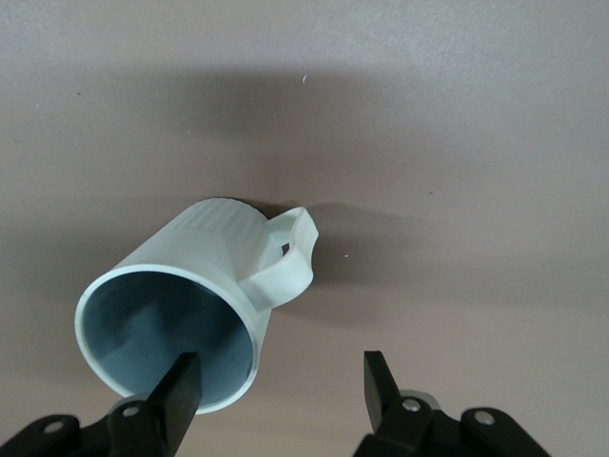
Q1. How far are you from the cup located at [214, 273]? Measure from the fingertips. (in cm) Format: JSON
A1. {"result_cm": 5.1}

